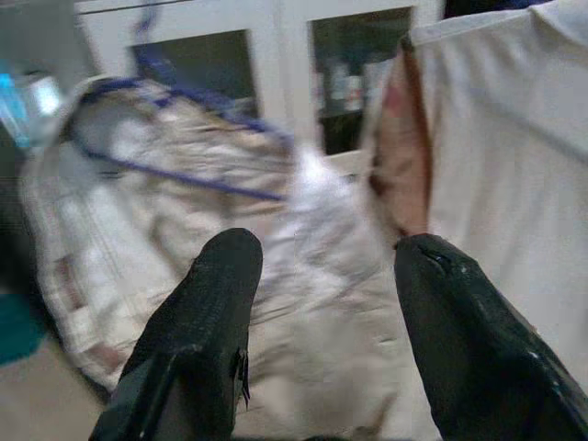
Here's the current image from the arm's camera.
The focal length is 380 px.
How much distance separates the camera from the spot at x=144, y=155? ~34.0 centimeters
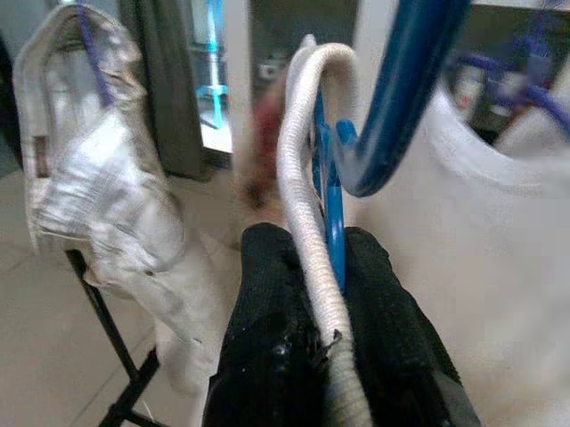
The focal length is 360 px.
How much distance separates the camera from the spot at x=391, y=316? ~6.1 centimeters
